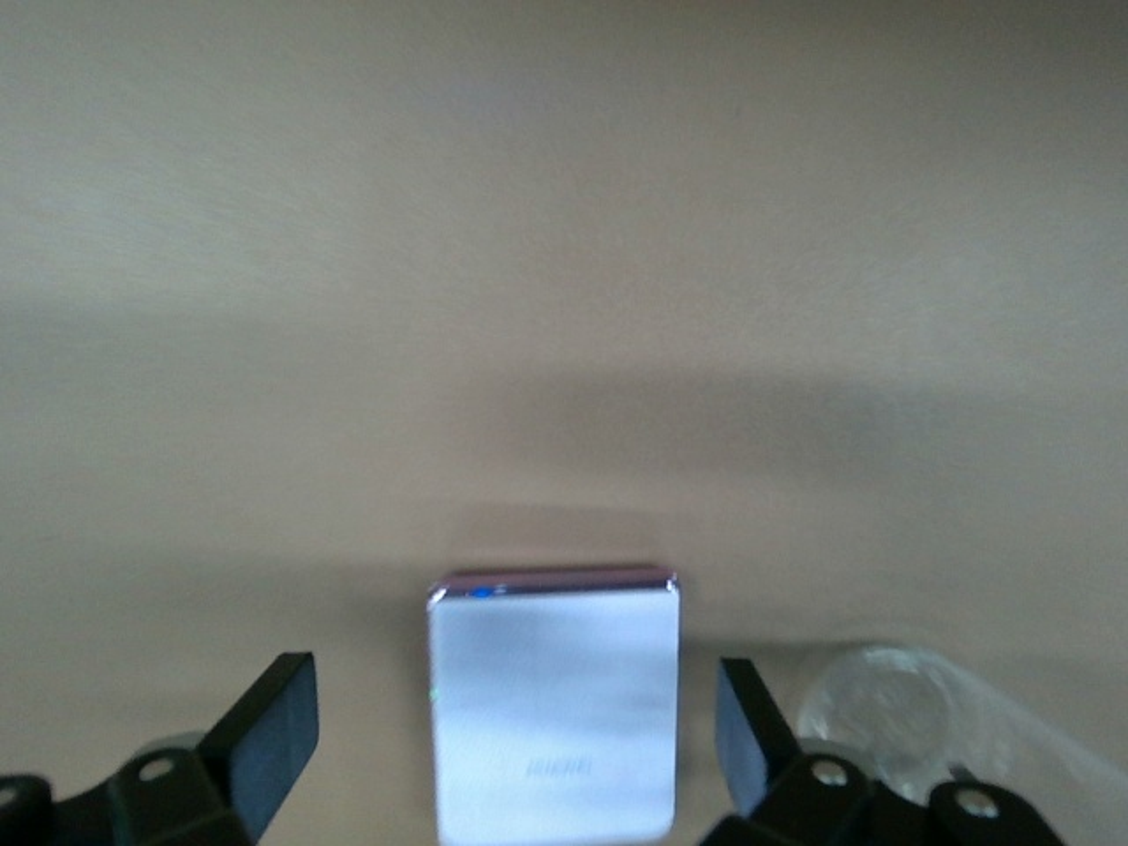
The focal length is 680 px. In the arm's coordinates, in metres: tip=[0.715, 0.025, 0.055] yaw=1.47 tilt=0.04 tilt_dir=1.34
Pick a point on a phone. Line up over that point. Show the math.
Phone: at (552, 705)
Going straight down, the gripper lands at: (525, 605)
Error right in the picture ≈ 0.008 m
Error up in the picture ≈ -0.034 m
Picture right, in the arm's axes = (cos(yaw), sin(yaw)) = (cos(1.47), sin(1.47)) = (0.101, 0.995)
Picture up, in the arm's axes = (-sin(yaw), cos(yaw)) = (-0.995, 0.101)
Move = error right × picture right + error up × picture up = 0.008 × (0.101, 0.995) + (-0.034) × (-0.995, 0.101) = (0.035, 0.005) m
Goal = tip + move = (0.715, 0.025) + (0.035, 0.005) = (0.750, 0.030) m
Length of the move = √(0.035² + 0.005²) = 0.035 m
Already lined up (within 0.02 m)? 0.035 ≥ 0.02, so no
